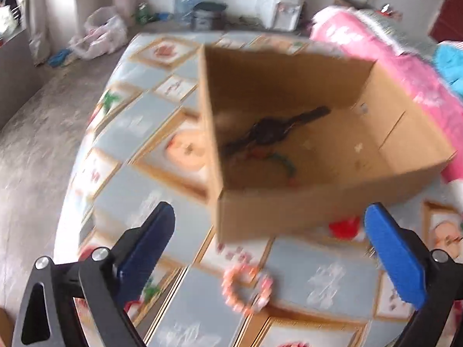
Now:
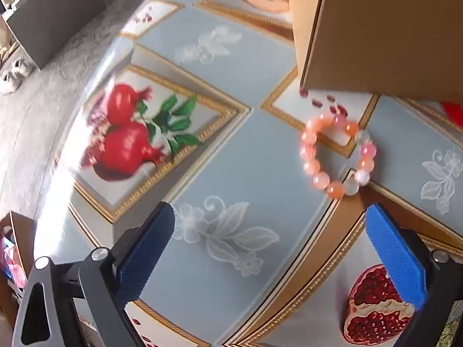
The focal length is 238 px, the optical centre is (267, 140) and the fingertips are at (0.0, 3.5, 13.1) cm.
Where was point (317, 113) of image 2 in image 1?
[230, 264]
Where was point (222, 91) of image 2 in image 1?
[167, 253]
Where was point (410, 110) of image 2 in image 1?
[300, 243]
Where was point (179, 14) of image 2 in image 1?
[119, 174]
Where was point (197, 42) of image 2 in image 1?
[140, 209]
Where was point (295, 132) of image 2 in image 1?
[218, 278]
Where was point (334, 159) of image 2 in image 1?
[244, 291]
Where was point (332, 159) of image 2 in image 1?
[244, 292]
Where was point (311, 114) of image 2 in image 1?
[226, 265]
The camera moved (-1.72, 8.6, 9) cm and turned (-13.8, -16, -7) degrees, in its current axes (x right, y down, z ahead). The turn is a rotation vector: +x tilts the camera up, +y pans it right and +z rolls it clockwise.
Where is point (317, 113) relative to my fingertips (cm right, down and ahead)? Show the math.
Match in image 1: (230, 264)
Lens distortion: too large to triangulate
Estimated depth ≈ 15.7 cm
Right of the camera = (x - centre x) · depth / focal length = (317 - 267) · 15.7 / 238 = 3.3 cm
Down from the camera = (y - centre y) · depth / focal length = (113 - 140) · 15.7 / 238 = -1.8 cm
Offset = (right, down, depth) - fingertips = (3.3, -1.8, 15.7) - (0.0, 3.5, 13.1) = (3.3, -5.3, 2.6) cm
Would closing now pinch that exact spot? no
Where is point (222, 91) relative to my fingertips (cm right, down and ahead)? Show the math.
Match in image 1: (167, 253)
Lens distortion: too large to triangulate
Estimated depth ≈ 16.2 cm
Right of the camera ≈ -3.1 cm
Down from the camera ≈ -3.5 cm
Offset = (right, down, depth) - fingertips = (-3.1, -3.5, 16.2) - (0.0, 3.5, 13.1) = (-3.1, -7.0, 3.1) cm
Would closing now pinch that exact spot? no
